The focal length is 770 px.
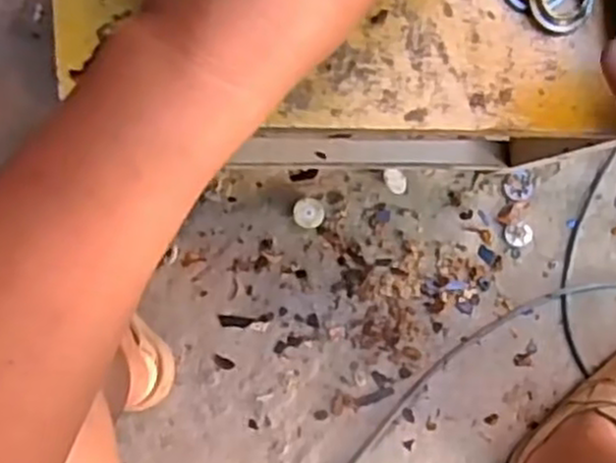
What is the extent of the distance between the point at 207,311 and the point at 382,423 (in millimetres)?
207

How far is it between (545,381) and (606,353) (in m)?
0.074

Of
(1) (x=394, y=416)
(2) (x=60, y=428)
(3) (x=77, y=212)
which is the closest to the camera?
(3) (x=77, y=212)

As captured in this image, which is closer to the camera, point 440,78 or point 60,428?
point 60,428

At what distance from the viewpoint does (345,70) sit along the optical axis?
36.0 centimetres

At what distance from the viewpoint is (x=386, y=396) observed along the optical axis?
773 millimetres

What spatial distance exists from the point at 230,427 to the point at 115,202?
22.35 inches

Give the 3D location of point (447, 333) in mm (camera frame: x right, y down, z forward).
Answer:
(144, 106, 782)

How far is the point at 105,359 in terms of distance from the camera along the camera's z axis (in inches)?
10.77

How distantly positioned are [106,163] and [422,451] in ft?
2.000

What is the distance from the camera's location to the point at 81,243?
0.242 m

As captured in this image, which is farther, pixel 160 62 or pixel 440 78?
pixel 440 78

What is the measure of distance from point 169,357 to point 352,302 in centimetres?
18.4

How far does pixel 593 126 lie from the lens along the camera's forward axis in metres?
0.366

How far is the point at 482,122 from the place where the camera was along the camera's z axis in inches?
14.27

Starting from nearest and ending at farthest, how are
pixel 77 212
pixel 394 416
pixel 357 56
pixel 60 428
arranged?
pixel 77 212
pixel 60 428
pixel 357 56
pixel 394 416

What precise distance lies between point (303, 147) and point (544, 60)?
1.182ft

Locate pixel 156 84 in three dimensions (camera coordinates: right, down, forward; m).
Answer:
(-0.043, -0.043, 0.240)

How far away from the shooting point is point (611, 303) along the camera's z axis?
0.788 meters

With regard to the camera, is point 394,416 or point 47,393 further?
point 394,416

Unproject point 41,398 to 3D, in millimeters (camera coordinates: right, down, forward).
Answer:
(-83, 54, 259)

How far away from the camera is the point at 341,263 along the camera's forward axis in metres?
0.781

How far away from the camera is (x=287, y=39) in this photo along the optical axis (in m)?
0.246
